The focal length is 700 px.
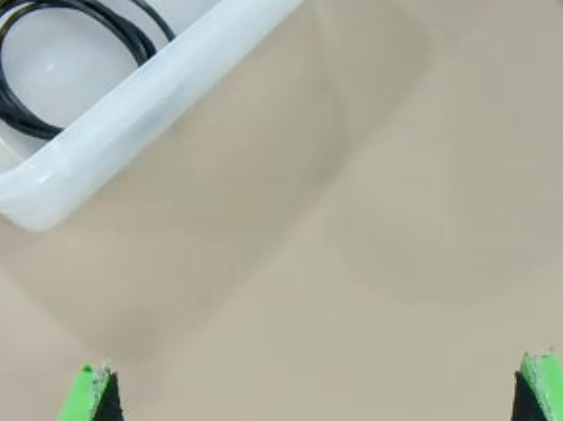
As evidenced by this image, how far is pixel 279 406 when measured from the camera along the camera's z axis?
1.356ft

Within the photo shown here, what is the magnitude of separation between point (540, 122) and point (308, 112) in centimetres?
17.8

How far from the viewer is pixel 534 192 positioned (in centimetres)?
48.2

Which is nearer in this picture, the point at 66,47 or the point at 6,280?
the point at 6,280

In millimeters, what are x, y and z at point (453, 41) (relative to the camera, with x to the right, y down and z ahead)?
(133, -132, 522)

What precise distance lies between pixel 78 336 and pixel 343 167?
207 mm

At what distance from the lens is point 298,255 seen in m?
0.448

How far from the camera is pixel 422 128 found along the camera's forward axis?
0.491 meters

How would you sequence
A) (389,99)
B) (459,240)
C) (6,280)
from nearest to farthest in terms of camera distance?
(6,280) → (459,240) → (389,99)

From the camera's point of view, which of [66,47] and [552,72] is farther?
[552,72]

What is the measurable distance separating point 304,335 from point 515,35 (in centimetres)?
29.7

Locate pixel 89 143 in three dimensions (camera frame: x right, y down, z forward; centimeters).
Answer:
(-9.7, -3.3, 34.3)

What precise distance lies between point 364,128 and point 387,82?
0.044 m

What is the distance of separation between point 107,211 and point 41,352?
100 mm

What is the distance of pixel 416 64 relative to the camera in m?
0.510

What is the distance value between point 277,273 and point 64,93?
19.1 centimetres

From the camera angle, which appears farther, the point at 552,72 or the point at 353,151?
the point at 552,72

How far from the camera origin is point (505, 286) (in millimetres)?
454

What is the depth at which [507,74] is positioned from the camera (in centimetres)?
51.7

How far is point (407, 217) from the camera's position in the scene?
46.5 centimetres

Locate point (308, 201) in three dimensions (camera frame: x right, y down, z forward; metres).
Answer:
(0.018, -0.006, 0.463)

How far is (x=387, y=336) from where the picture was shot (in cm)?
43.5

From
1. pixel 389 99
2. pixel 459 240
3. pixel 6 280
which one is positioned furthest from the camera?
pixel 389 99
